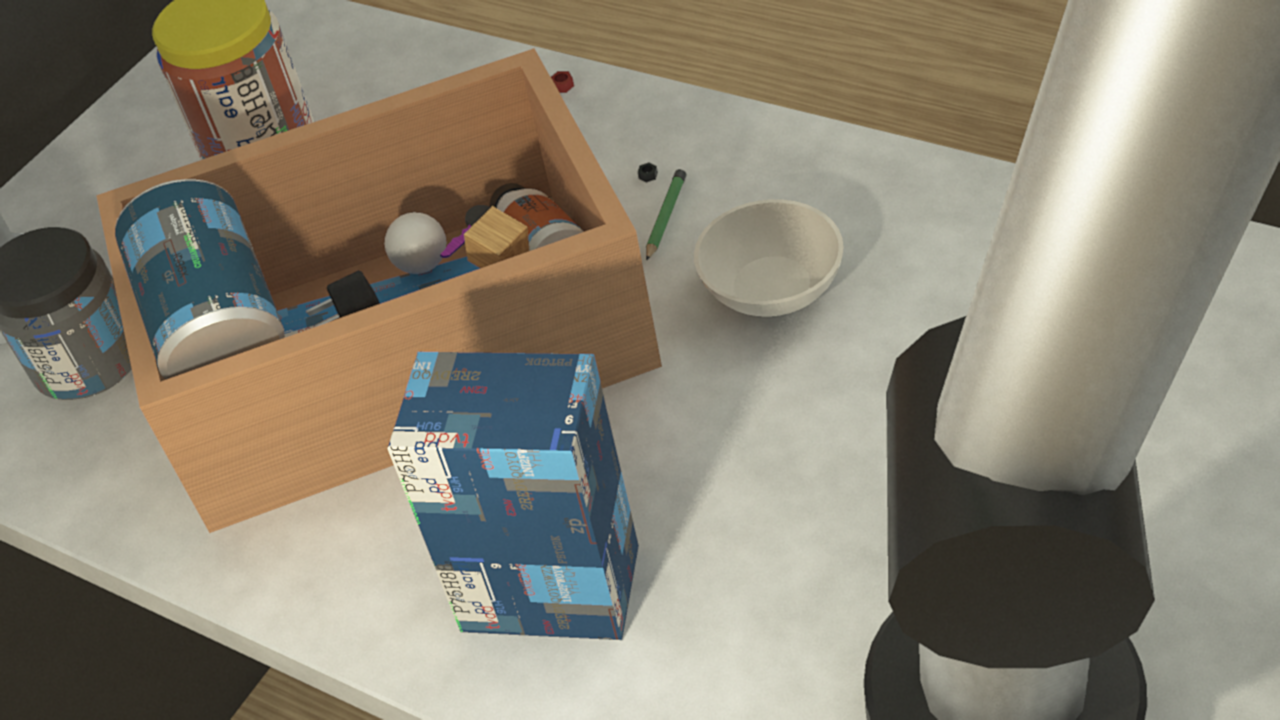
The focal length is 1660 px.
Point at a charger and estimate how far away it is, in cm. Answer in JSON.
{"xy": [347, 297], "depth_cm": 103.0}
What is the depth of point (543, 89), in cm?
107.6
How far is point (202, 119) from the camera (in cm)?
115.3
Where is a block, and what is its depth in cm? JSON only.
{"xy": [495, 239], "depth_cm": 99.9}
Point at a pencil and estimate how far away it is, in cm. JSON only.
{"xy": [665, 212], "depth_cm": 114.6}
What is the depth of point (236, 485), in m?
1.001
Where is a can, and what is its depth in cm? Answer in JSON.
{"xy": [194, 276], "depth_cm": 94.4}
